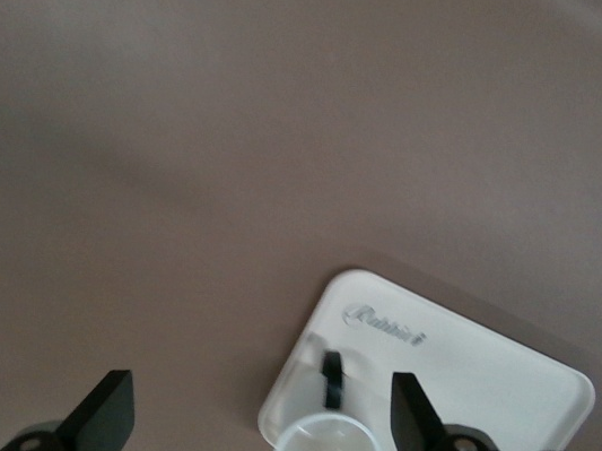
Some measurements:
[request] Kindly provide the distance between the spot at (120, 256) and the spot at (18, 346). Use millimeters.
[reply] Looks like 155 mm.
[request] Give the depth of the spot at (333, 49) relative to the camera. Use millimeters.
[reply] It's 399 mm away.
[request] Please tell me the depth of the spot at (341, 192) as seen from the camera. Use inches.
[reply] About 16.7 in.
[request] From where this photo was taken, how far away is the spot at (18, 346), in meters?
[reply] It's roughly 0.453 m from the lens.
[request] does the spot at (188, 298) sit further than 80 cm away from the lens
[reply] no
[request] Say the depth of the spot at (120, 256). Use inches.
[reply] I'd say 17.1 in.
